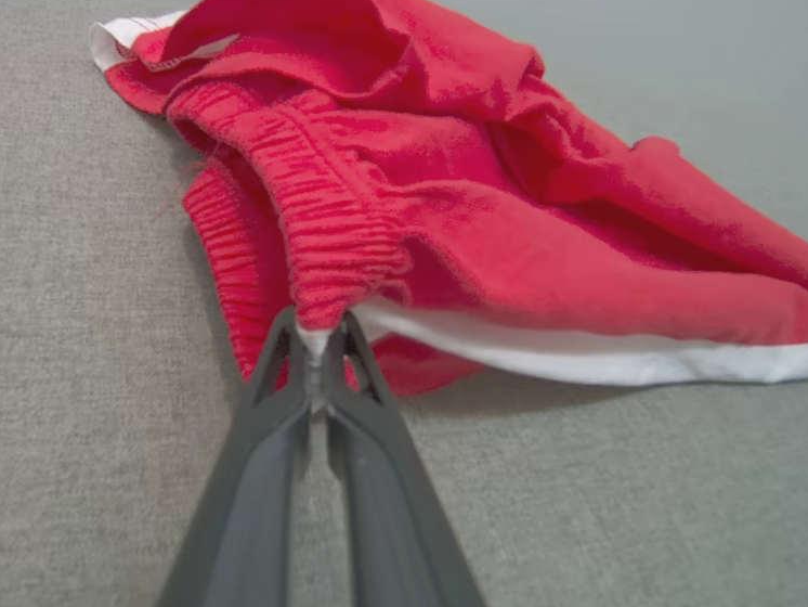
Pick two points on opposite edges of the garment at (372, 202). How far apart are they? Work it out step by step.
Real size ≈ 27.1 cm
Edges: (102, 70), (736, 380)
Size in the image = √((736 − 102)² + (380 − 70)²) = 706 px
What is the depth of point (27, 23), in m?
0.237
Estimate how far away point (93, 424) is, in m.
0.121
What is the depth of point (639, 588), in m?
0.134
